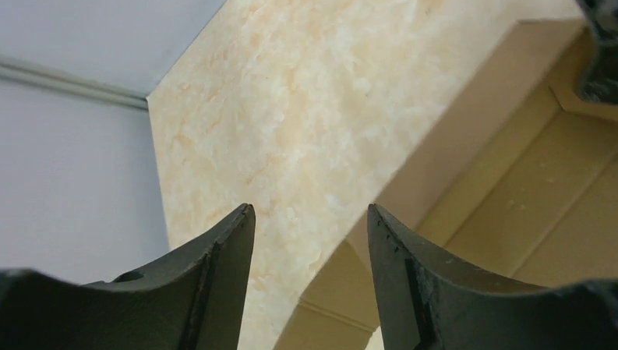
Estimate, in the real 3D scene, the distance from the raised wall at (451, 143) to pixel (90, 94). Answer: 705 millimeters
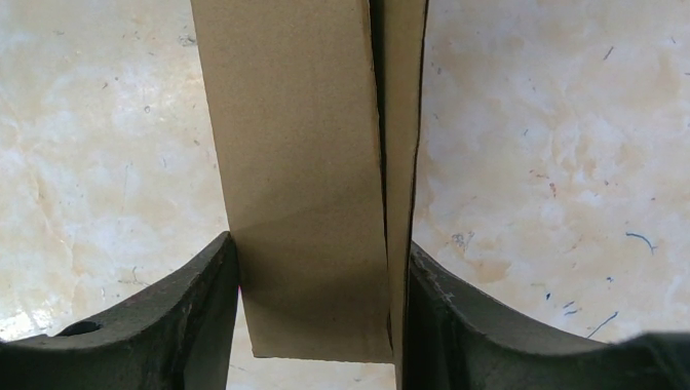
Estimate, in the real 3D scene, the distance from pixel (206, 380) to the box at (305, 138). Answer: 64 millimeters
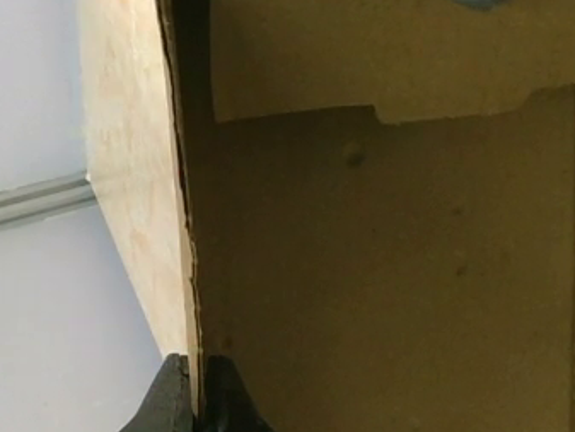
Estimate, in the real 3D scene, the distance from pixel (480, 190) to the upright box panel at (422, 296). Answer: 28 millimeters
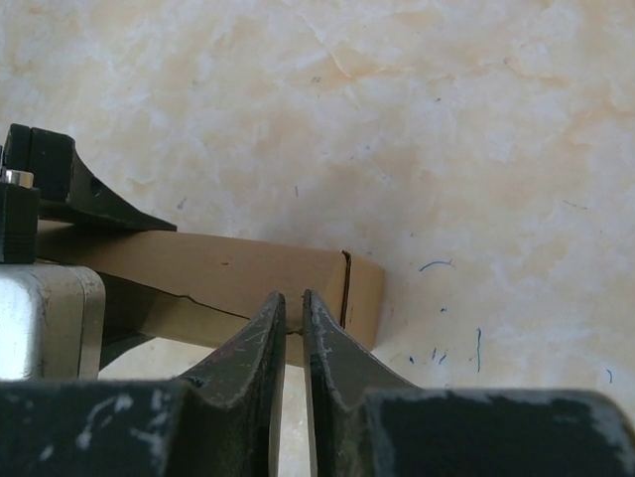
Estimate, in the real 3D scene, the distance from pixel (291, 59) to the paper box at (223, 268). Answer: 206 millimeters
